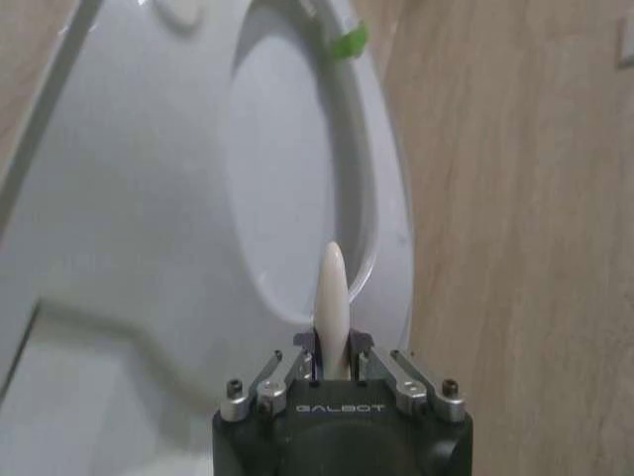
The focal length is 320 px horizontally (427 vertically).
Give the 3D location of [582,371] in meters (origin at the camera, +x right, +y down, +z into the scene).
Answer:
(0.424, 0.158, 0.506)

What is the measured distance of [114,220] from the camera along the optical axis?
0.623 ft

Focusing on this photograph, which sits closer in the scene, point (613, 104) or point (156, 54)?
point (156, 54)

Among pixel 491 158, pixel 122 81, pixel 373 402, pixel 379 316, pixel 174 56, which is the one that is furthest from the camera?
pixel 491 158

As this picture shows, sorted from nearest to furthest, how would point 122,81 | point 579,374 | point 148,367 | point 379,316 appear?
point 122,81
point 148,367
point 379,316
point 579,374

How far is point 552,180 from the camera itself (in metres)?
0.621

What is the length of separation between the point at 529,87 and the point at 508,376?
0.478 metres

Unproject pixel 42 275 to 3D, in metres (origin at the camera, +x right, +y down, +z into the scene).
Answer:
(-0.152, 0.015, 0.175)

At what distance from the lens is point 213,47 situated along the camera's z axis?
0.755 ft

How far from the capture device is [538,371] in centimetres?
54.4

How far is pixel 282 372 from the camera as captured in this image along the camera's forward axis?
5.57 inches

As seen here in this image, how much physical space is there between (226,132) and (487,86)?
0.763 metres

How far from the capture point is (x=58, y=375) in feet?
0.624

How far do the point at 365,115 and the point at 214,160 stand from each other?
0.791 feet

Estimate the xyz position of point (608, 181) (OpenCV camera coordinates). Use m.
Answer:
(0.515, -0.076, 0.560)

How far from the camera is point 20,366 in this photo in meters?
0.179

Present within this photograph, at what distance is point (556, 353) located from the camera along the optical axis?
53.5 cm

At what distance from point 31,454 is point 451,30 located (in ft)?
3.462

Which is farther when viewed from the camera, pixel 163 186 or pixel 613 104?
pixel 613 104

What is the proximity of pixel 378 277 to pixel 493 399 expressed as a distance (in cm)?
37.7

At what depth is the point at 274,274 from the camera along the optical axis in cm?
35.7

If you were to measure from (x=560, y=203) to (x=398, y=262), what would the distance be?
0.422 m

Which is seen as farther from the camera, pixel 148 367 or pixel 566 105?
pixel 566 105
